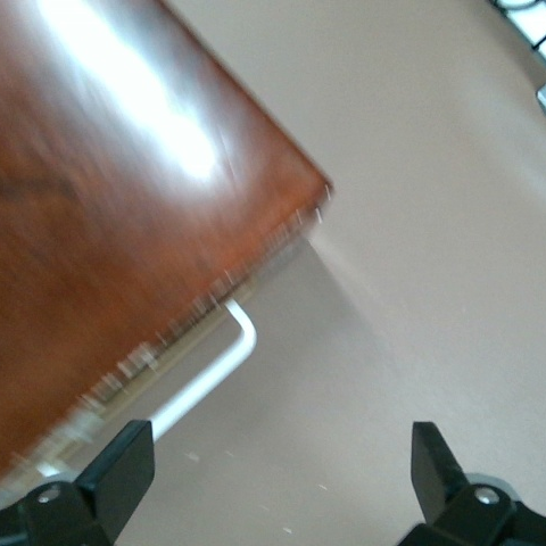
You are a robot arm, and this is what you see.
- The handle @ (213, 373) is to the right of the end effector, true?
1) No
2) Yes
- 1
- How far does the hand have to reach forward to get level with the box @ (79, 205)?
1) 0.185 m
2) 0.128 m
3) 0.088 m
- 3
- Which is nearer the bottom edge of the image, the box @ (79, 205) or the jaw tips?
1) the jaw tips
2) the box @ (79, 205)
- 1
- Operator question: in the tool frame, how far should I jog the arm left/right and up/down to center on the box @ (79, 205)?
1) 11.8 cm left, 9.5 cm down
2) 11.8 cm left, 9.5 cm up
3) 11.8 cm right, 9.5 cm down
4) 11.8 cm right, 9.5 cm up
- 2
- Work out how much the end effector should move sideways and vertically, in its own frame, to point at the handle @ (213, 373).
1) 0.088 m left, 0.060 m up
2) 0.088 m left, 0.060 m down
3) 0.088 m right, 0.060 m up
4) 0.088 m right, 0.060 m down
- 2
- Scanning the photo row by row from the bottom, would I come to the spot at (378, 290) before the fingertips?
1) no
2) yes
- 1
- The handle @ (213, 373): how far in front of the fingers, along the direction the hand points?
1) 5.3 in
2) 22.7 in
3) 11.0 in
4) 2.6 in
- 3
